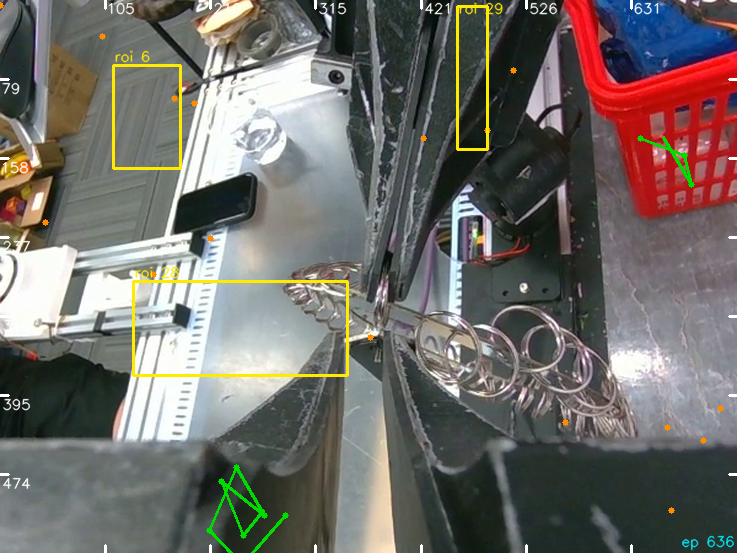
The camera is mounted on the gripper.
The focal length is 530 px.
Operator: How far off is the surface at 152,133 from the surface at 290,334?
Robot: approx. 2.05 metres
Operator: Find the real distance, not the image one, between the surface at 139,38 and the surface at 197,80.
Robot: approx. 0.69 metres
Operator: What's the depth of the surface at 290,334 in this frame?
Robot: approx. 0.66 metres
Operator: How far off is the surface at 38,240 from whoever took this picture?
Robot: approx. 2.43 metres
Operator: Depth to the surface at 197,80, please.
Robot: approx. 2.37 metres
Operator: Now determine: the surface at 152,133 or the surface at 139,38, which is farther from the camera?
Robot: the surface at 139,38
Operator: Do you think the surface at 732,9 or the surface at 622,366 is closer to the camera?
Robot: the surface at 732,9
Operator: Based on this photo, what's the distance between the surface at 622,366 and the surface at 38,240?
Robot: approx. 2.63 metres
